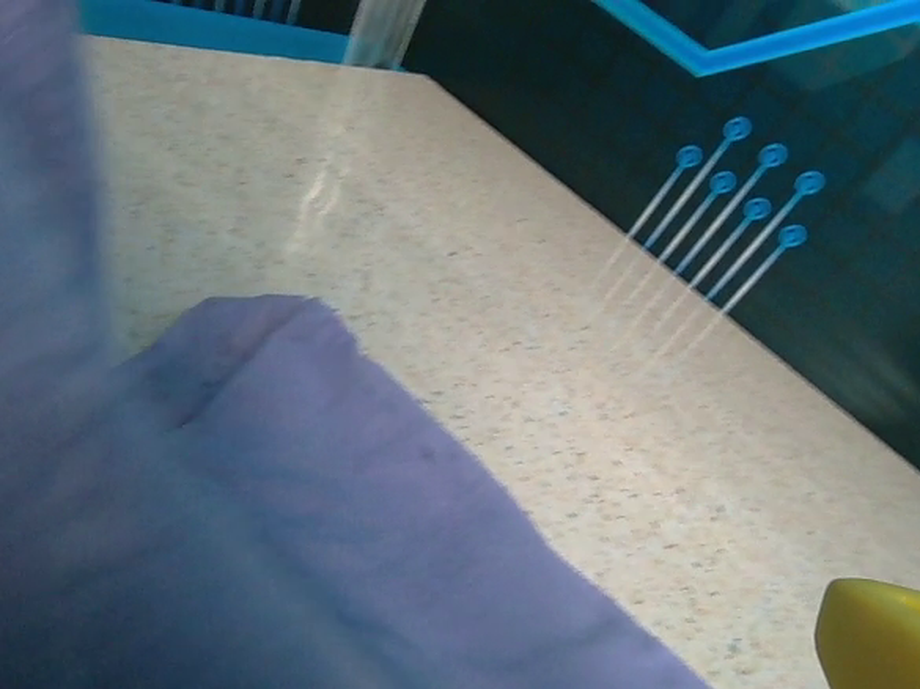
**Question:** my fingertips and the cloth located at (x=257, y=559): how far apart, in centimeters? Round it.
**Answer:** It measures 11 cm.

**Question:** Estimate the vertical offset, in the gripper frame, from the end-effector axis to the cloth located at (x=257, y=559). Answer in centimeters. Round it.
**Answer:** Shift 5 cm down.

